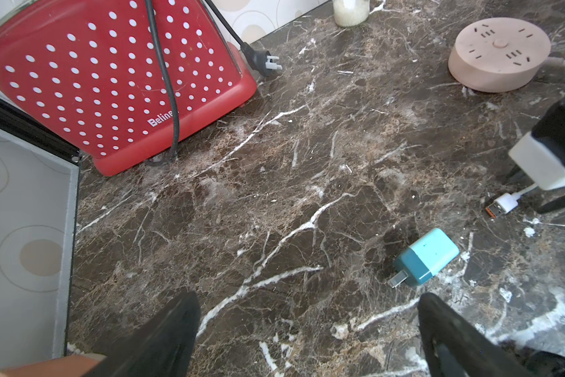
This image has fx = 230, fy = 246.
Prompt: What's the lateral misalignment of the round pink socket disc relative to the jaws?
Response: 237 millimetres right

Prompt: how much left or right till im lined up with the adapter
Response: 101 millimetres right

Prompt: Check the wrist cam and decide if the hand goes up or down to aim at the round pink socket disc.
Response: Up

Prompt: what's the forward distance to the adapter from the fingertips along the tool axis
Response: 77 millimetres

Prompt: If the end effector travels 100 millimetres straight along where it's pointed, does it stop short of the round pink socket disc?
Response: Yep

